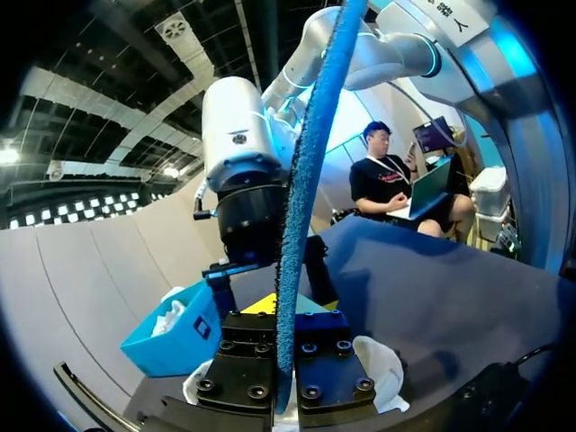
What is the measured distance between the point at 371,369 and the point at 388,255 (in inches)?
15.28

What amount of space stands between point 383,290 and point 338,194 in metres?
1.791

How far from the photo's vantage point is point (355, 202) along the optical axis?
1323mm

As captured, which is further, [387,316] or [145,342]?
[145,342]

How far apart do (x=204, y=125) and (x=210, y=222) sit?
8.029 ft

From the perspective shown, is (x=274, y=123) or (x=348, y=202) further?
(x=348, y=202)

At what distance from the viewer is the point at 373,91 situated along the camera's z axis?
1845 millimetres

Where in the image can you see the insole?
[310, 172]

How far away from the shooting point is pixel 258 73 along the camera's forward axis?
4.848 meters

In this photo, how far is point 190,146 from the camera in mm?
6377

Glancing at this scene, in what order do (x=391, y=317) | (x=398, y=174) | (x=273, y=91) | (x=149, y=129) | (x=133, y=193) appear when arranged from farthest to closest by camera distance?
(x=133, y=193) → (x=149, y=129) → (x=398, y=174) → (x=273, y=91) → (x=391, y=317)

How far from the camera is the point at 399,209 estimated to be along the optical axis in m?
1.022

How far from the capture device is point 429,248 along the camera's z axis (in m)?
0.351

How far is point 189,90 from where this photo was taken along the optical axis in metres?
4.027

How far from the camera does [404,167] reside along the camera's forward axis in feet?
4.012

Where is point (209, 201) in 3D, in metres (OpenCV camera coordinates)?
(-1.047, -0.261, 2.435)

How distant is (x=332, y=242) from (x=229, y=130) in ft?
2.127

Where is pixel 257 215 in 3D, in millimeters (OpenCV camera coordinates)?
(-19, -3, 128)
